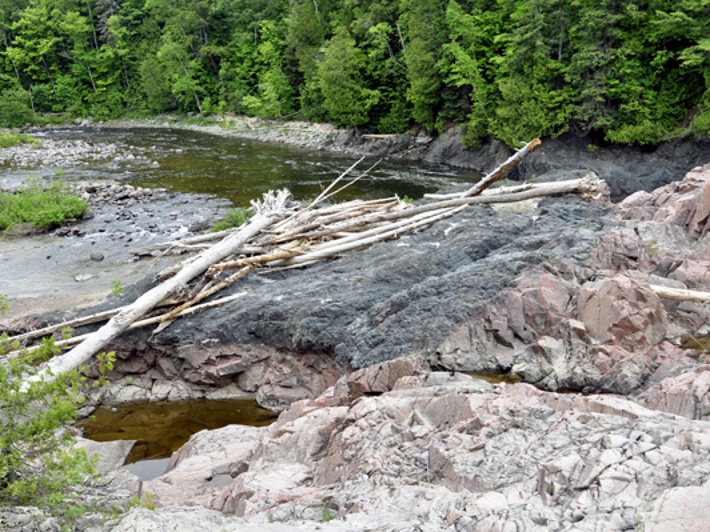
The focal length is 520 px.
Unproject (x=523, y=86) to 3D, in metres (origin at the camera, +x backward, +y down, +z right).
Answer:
(-26.76, -9.19, 8.60)

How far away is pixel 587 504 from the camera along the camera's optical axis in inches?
148

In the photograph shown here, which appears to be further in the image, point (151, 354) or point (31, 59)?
point (31, 59)

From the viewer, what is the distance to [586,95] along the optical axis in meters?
25.0

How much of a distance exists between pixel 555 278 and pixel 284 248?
6108mm

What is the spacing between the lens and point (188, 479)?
21.0 ft

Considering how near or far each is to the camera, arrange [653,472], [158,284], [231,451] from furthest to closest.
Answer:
[158,284], [231,451], [653,472]

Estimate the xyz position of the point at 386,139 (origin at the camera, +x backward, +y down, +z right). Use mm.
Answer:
(-36640, -8925, 2193)

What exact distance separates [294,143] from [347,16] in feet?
38.3

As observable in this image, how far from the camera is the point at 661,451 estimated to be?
13.4ft

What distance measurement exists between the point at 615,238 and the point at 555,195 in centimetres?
502

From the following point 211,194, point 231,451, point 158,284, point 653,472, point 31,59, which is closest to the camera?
point 653,472

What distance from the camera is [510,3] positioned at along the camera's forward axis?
29.9 m

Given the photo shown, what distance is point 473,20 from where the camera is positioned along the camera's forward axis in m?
30.9

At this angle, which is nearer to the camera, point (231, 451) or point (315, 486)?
point (315, 486)

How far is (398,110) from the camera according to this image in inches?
1480

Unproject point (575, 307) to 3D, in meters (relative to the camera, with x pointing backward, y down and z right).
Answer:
(-8.29, 0.65, 3.48)

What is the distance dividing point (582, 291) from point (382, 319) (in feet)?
10.7

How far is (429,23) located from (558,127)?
38.5 feet

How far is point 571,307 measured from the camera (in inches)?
329

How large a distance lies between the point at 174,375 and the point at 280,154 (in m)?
28.1

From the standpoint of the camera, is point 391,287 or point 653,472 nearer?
point 653,472

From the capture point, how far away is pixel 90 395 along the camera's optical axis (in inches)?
366
